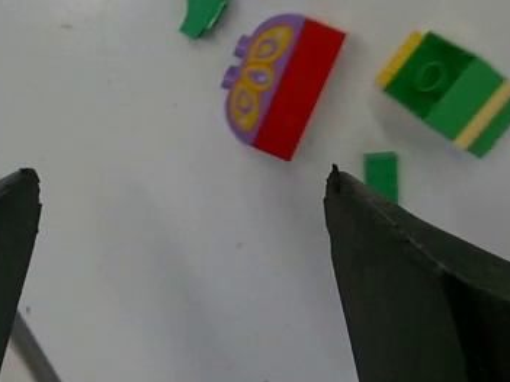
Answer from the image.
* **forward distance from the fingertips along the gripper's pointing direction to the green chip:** 13.0 cm
